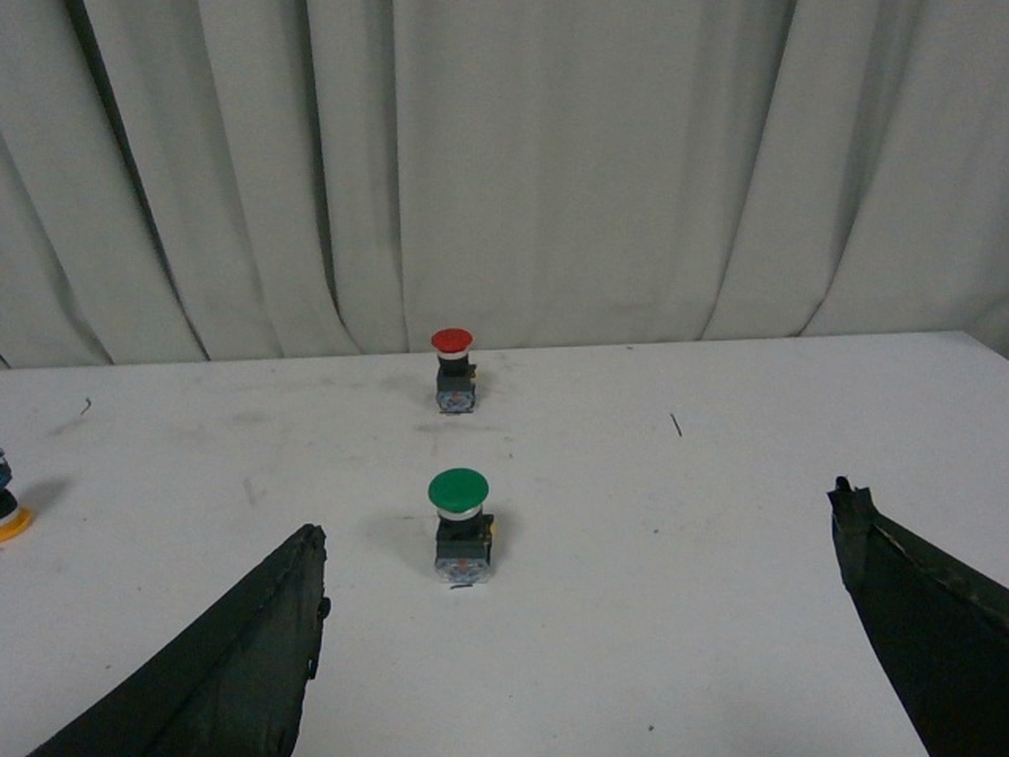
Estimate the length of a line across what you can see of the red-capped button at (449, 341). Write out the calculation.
Physical size: about 3.8 cm
Endpoints: (431, 341), (472, 341)
Size in pixels = 472 - 431 = 41 px
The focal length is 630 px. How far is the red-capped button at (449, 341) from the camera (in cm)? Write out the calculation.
Distance = focal length * physical size / size in pixels = 630 * 3.8 / 41 = 58.4 cm
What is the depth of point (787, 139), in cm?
57.1
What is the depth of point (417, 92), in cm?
53.9
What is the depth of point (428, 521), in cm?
48.1
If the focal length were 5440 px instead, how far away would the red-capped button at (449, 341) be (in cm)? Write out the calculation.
Distance = focal length * physical size / size in pixels = 5440 * 3.8 / 41 = 504.2 cm
